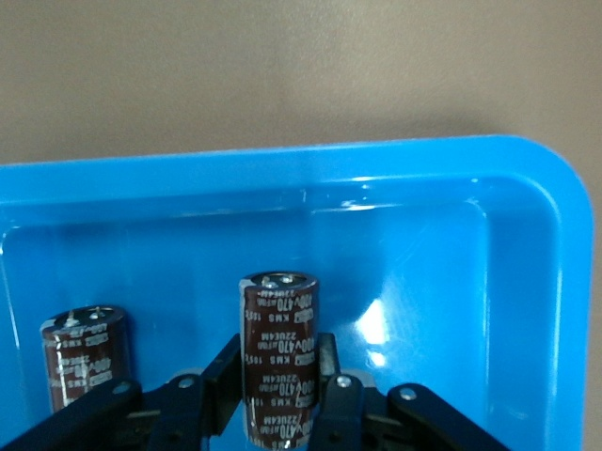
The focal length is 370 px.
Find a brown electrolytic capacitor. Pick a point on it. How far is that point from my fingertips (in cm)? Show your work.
Where the fingertips would meet: at (281, 367), depth ~ 16.4 cm
Brown electrolytic capacitor: at (280, 338), depth ~ 12.5 cm
Forward = object depth - fingertip depth = 12.5 - 16.4 = -3.9 cm
Right of the fingertips ~ 0.2 cm
Down from the fingertips ~ -2.5 cm
Total distance = sqrt(forward**2 + right**2 + down**2) = sqrt((-3.9)**2 + 0.2**2 + (-2.5)**2) = 4.6 cm
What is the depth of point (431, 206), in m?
0.158
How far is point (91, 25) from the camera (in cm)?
14.8
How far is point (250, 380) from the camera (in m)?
0.130
